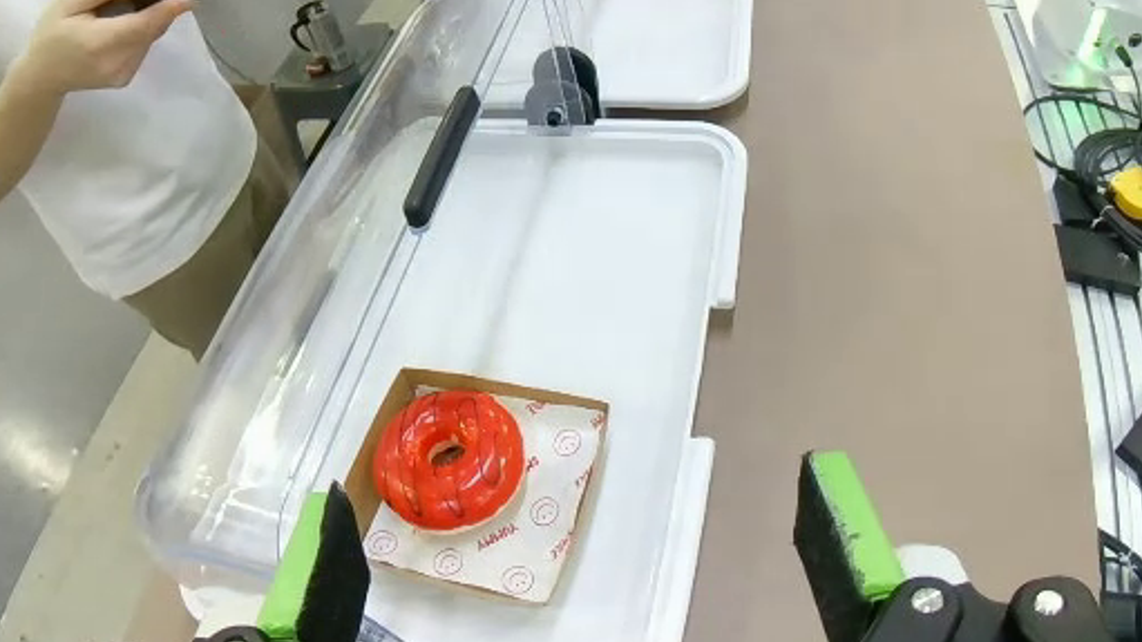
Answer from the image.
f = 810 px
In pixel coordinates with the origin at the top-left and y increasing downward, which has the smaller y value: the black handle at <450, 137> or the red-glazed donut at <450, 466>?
The black handle
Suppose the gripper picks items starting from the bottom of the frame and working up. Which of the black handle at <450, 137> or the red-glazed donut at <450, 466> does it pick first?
The red-glazed donut
